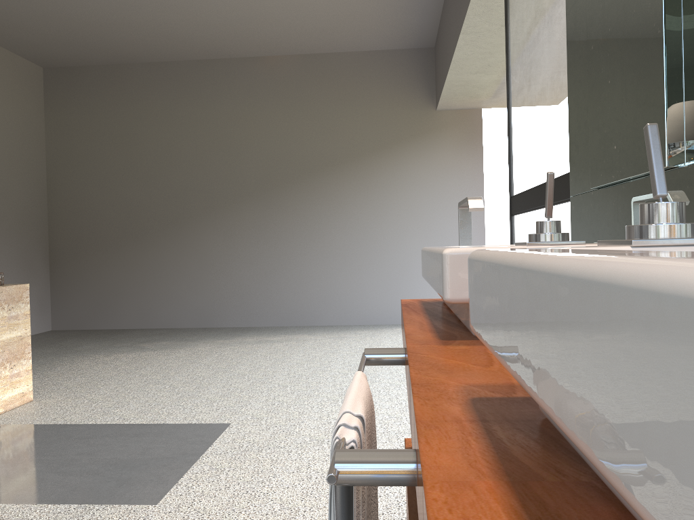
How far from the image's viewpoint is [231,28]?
19.0ft

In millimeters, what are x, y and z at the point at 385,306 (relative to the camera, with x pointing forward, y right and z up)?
(6583, 419, -574)

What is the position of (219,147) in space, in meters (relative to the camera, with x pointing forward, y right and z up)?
(6.70, -1.42, 1.18)

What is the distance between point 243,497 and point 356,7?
449cm

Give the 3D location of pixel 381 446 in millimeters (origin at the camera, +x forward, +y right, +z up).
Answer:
(2583, 147, -828)

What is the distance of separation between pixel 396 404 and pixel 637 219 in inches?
89.6

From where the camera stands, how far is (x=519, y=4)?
6402mm

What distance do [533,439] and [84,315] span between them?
7135 millimetres

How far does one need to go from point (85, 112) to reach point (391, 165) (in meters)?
3.52

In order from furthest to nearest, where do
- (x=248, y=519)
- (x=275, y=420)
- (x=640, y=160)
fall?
(x=275, y=420) → (x=248, y=519) → (x=640, y=160)

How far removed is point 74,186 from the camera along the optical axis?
6840 millimetres

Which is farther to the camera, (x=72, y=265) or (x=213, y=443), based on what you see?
(x=72, y=265)

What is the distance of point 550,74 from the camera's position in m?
6.99

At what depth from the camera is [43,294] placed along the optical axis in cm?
675

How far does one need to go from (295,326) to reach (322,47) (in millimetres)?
3030

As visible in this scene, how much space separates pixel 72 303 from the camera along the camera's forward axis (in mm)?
6861

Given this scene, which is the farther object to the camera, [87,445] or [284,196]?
[284,196]

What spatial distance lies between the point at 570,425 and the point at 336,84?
6.62 meters

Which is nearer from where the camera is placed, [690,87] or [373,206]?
[690,87]

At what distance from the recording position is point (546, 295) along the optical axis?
0.30m

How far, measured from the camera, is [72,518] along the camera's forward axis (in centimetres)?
196

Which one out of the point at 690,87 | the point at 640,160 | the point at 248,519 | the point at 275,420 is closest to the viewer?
the point at 690,87

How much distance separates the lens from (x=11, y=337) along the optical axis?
3.38 meters
